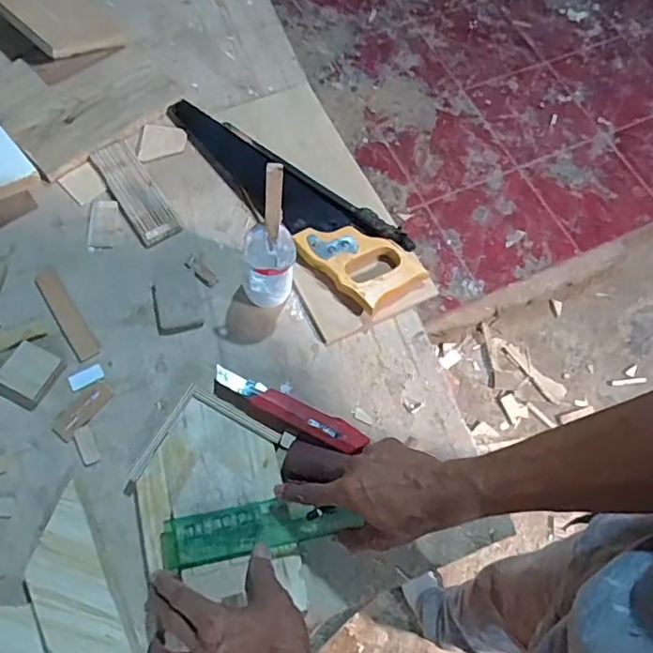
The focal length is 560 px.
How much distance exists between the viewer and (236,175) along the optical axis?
0.749m

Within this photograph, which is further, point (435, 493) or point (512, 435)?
point (512, 435)

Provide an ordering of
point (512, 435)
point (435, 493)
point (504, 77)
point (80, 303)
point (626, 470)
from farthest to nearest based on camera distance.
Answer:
1. point (504, 77)
2. point (512, 435)
3. point (80, 303)
4. point (435, 493)
5. point (626, 470)

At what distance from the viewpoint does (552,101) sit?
65.02 inches

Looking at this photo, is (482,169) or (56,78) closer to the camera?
(56,78)

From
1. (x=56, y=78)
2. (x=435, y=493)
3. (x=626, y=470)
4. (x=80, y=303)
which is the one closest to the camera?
(x=626, y=470)

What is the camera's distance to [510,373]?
142.5 cm

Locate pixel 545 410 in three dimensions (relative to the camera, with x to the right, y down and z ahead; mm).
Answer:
(549, 210, 1397)

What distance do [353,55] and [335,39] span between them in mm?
78

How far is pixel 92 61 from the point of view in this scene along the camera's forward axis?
2.589ft

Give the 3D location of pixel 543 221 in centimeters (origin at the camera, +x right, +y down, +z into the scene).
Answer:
(57.2, -27.5, 146.9)

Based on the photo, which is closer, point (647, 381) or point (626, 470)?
point (626, 470)

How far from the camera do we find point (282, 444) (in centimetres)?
61.4

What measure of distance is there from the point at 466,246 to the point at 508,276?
0.426 feet

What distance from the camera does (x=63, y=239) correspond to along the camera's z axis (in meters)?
0.693

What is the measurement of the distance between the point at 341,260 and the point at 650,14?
1.818 metres

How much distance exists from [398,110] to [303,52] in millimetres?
364

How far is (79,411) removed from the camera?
608 millimetres

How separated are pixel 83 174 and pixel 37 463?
373mm

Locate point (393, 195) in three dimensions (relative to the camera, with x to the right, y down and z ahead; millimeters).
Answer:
(178, -348, 1484)

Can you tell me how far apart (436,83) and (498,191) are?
0.441 meters

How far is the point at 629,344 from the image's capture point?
58.48 inches

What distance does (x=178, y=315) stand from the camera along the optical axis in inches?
25.91
